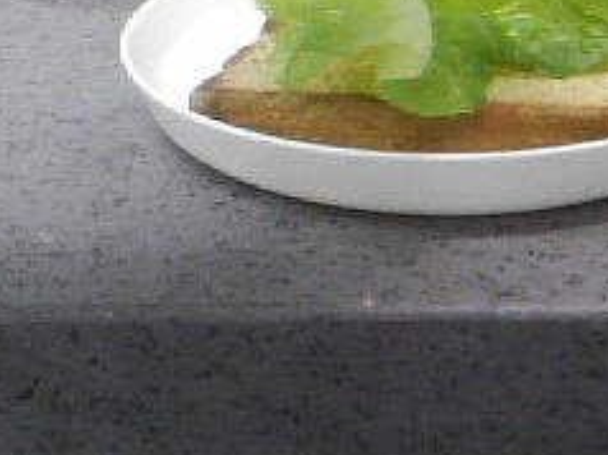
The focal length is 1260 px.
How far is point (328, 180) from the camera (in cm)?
28.3
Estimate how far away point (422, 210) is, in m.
0.284
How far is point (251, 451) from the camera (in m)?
0.272
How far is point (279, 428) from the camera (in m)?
0.269
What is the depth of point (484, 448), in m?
0.272
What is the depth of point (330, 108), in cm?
30.7
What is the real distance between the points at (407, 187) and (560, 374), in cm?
5.4
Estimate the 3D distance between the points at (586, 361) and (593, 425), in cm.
1.6
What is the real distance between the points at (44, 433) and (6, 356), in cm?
2.0
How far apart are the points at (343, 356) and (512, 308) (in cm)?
3.7
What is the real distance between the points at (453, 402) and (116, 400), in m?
0.072
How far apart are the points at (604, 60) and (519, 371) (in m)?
0.096
